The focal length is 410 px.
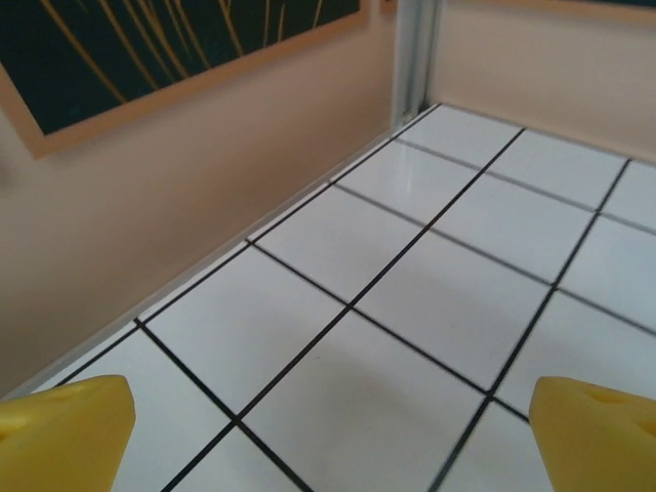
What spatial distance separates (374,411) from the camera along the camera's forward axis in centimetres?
22.1

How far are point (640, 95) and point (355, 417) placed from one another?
0.394m

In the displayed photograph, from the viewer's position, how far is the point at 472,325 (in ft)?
0.841

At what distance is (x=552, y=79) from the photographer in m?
0.413

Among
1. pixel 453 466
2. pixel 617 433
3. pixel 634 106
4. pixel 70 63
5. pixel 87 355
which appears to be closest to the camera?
pixel 617 433

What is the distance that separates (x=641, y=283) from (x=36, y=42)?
396 mm

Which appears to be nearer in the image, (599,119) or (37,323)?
(37,323)

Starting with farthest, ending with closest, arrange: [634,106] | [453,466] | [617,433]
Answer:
[634,106] → [453,466] → [617,433]

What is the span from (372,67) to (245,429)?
0.376 m

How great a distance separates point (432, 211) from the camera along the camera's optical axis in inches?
13.29

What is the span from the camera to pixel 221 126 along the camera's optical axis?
31.5cm

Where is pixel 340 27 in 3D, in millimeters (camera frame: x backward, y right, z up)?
(-377, 14, 207)

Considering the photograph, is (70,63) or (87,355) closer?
(70,63)

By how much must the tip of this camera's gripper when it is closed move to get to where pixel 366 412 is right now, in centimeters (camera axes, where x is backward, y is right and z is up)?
(-12.7, 2.1, -5.5)

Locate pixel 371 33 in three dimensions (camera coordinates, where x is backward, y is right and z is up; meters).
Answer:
(-0.413, 0.047, 0.221)

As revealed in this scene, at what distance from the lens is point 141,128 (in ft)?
0.888

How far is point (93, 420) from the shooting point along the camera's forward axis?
3.19 inches

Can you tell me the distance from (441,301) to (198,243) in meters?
0.200

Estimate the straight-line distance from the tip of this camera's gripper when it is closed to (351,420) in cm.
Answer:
13.8

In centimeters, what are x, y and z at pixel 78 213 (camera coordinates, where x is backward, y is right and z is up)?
(-25.6, -15.8, 2.2)

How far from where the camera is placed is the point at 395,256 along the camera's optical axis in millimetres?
303

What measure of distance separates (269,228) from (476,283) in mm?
165

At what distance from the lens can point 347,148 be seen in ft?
1.472

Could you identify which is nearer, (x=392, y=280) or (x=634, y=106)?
(x=392, y=280)

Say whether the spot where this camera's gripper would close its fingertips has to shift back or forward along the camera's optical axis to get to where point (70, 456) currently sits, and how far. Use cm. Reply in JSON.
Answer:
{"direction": "back", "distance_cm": 2.0}

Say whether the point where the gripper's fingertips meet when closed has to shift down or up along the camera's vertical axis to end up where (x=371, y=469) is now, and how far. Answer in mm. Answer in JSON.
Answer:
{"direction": "down", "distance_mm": 76}

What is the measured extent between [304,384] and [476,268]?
14.8cm
